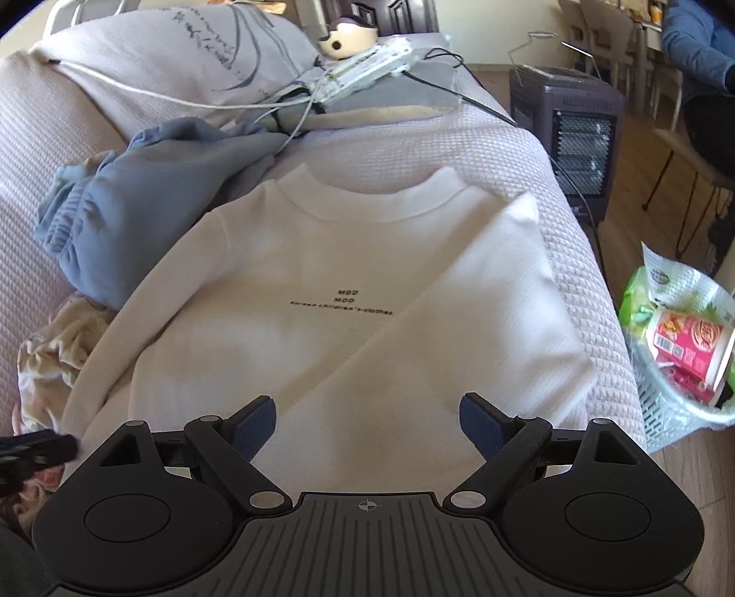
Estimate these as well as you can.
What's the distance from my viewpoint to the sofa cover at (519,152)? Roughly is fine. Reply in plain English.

The z-distance from the camera to the sofa cover at (519,152) is 33 centimetres.

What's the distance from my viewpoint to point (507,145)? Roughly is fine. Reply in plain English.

The z-distance from the camera to point (507,145) is 34 centimetres.

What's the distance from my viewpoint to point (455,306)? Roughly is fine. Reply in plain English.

The z-distance from the camera to point (455,306) is 19 centimetres.

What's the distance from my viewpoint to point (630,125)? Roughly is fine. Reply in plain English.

The z-distance from the camera to point (630,125) is 134 centimetres.

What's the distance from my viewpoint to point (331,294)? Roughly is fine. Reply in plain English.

The z-distance from the camera to point (331,294) is 24 centimetres.

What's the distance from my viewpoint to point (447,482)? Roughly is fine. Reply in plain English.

The z-distance from the camera to point (447,482) is 15 centimetres.

